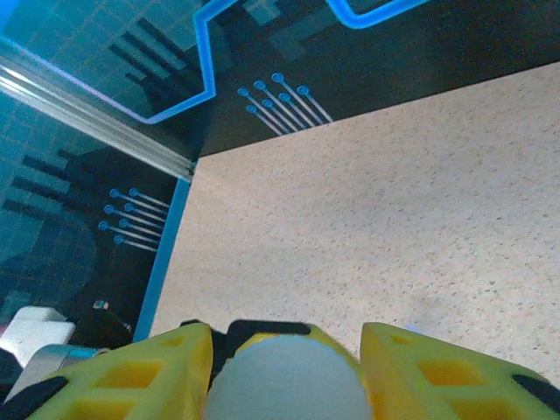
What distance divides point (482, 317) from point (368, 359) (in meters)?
0.32

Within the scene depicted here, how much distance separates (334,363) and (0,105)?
750 mm

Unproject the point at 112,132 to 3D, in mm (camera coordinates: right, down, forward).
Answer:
(-356, -171, 719)

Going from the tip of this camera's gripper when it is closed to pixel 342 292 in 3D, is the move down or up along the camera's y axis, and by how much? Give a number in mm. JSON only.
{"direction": "down", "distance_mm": 70}

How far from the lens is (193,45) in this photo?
1.542 ft

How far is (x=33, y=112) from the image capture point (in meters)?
0.63

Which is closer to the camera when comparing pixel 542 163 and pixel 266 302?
pixel 542 163

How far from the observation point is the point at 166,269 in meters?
0.75

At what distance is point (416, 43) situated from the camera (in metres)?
0.40

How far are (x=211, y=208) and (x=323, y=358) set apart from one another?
2.101ft

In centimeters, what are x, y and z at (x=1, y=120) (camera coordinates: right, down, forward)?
(-48.8, -16.3, 59.1)

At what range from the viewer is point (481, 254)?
1.190 feet

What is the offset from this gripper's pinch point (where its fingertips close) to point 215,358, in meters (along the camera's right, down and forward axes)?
(-0.031, 0.031, 0.060)

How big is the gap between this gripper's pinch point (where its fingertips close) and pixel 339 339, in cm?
36.8

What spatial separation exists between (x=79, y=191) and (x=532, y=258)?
741mm

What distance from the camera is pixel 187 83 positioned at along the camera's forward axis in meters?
0.55

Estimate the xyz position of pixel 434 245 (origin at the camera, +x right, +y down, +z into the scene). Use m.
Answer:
(0.179, 0.037, 0.398)

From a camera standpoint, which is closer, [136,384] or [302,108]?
[136,384]

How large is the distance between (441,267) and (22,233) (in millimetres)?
677

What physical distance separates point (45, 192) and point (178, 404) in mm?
709

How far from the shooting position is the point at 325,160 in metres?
0.55

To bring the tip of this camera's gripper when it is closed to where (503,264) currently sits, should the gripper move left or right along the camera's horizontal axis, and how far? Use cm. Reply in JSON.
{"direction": "right", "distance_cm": 22.6}

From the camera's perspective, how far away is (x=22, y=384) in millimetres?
103

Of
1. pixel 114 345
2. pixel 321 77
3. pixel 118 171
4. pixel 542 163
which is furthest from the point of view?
pixel 118 171

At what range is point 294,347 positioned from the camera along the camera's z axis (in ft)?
0.29

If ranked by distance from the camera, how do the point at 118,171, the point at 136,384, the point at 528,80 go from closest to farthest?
the point at 136,384, the point at 528,80, the point at 118,171
